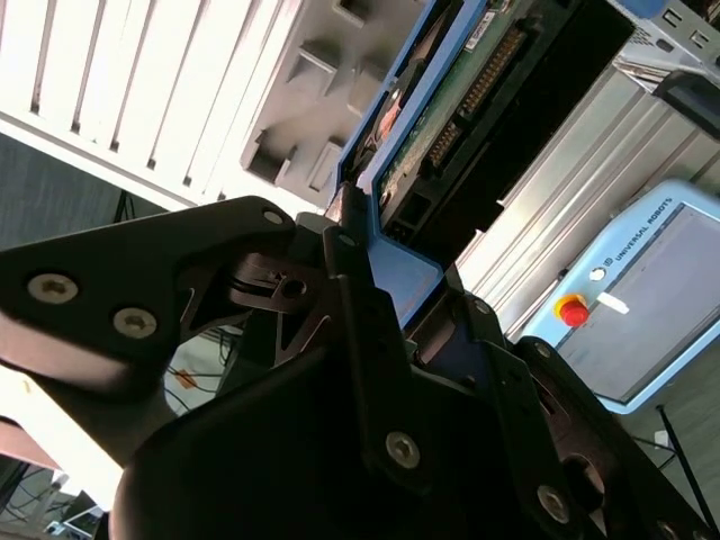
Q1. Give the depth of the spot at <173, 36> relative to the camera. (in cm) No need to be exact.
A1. 41

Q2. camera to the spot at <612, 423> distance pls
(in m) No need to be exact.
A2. 0.10

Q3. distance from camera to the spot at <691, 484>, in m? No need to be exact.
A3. 1.61

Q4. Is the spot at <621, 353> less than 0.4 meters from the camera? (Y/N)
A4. N

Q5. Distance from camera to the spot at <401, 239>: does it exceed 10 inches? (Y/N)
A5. N

